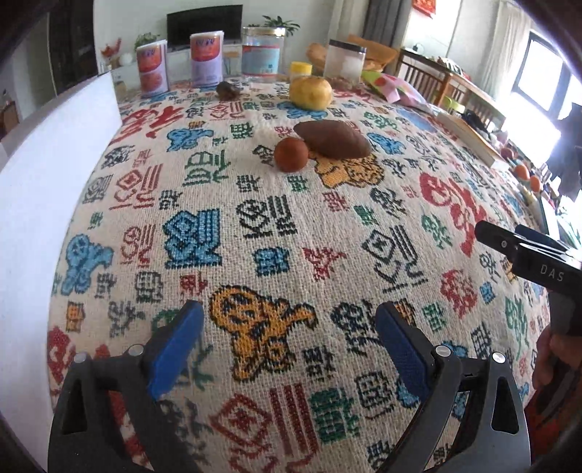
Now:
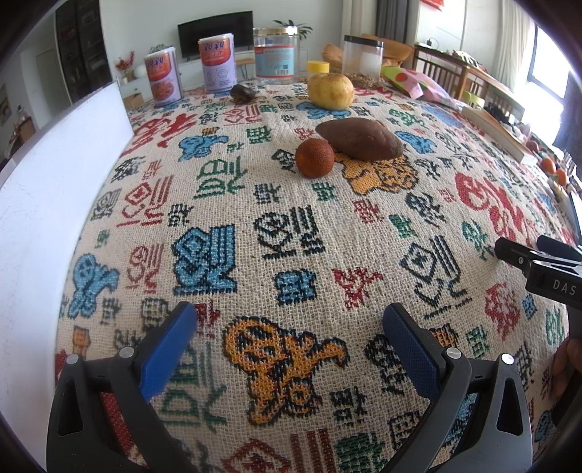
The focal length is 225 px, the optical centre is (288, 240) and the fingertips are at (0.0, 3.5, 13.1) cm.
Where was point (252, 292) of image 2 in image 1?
[235, 265]
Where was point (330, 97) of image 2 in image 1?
[309, 99]
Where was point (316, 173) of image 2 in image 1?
[292, 168]
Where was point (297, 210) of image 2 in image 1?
[274, 198]
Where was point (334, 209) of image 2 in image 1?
[305, 199]
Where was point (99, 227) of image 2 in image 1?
[92, 209]
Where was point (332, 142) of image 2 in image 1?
[307, 141]
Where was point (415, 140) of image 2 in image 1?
[385, 142]
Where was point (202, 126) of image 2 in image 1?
[189, 120]
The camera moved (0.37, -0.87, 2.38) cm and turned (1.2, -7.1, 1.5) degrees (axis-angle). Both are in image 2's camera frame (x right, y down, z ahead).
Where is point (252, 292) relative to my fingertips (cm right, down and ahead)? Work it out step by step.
Same point in image 1: (235, 265)
Lens distortion: small
Corrected for the turn = (235, 265) rotated by (-1.2, 7.1, -1.5) degrees = (264, 270)
Parallax in y = 270 - 292 = -22 px
Pixels from centre = 270 - 240 = 30 px
Depth = (focal length × move down - pixels from centre × move ahead) / parallax = (225 × (-0.87) - 30 × 2.38) / (-22) = (-195.75 - 71.4) / (-22) = -267.15 / (-22) = 12.1 cm
Right of the camera = (x - centre x) × depth / focal length = (252 - 288) × 12.1 / 225 = -1.9 cm
Down from the camera = (y - centre y) × depth / focal length = (292 - 240) × 12.1 / 225 = 2.8 cm
Offset = (right, down, depth) - fingertips = (-1.9, 2.8, 12.1) - (0.0, 3.5, 13.1) = (-1.9, -0.7, -1.0) cm
Between the fingers? yes
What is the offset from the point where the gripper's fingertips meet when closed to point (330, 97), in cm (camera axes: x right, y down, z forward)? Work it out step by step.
Same point in image 1: (309, 99)
Lens distortion: too large to triangulate
Estimated depth ≈ 24.8 cm
Right of the camera ≈ 5.5 cm
Down from the camera ≈ -18.7 cm
Offset = (right, down, depth) - fingertips = (5.5, -18.7, 24.8) - (0.0, 3.5, 13.1) = (5.5, -22.2, 11.7) cm
Between the fingers? no
